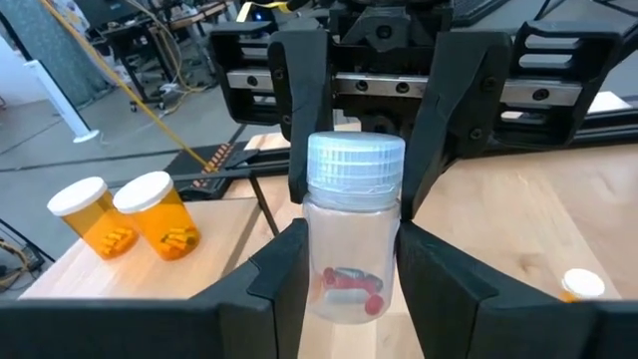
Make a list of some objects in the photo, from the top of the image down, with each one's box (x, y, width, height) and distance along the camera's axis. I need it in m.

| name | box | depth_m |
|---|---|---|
| orange pill bottle | [114, 172, 86, 88] | 0.243 |
| orange pill bottle | [47, 177, 91, 82] | 0.267 |
| red capsule | [323, 267, 13, 19] | 0.106 |
| orange pill bottle | [561, 268, 44, 34] | 0.266 |
| red capsule | [365, 274, 19, 19] | 0.105 |
| red capsule | [334, 275, 26, 14] | 0.105 |
| red capsule | [361, 281, 18, 14] | 0.105 |
| red capsule | [365, 294, 19, 22] | 0.106 |

